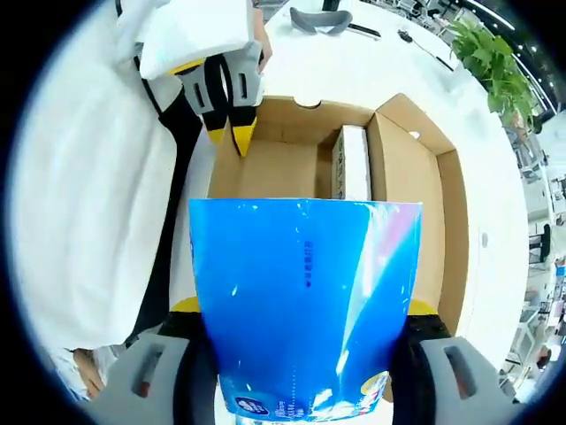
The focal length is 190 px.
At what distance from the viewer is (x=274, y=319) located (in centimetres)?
6.1

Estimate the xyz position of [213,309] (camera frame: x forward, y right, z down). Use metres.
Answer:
(0.062, -0.032, 0.037)

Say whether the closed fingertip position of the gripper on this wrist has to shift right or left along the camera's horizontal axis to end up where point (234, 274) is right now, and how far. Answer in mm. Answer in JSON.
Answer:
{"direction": "left", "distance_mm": 33}

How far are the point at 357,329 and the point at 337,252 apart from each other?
33 mm

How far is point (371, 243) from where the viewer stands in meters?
0.061

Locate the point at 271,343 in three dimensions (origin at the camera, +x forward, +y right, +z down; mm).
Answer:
(60, -9, 49)

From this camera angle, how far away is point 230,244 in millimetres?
62

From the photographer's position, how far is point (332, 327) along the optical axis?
60mm

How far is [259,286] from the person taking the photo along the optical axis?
0.201 ft

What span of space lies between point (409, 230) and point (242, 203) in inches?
2.47

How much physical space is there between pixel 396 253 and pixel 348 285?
2.2cm

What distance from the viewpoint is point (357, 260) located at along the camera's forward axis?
0.061 meters

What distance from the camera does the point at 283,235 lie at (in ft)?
0.202

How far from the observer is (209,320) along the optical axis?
2.43 inches

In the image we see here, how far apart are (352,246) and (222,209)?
0.047 m

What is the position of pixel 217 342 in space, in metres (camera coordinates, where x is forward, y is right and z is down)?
(0.061, -0.033, 0.053)

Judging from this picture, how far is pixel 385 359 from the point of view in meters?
0.059

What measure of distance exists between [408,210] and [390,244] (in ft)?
0.049

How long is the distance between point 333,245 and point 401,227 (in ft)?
0.090

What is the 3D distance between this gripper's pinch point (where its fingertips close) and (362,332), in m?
0.070

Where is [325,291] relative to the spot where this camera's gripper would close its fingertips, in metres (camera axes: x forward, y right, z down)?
(-0.067, -0.001, -0.029)
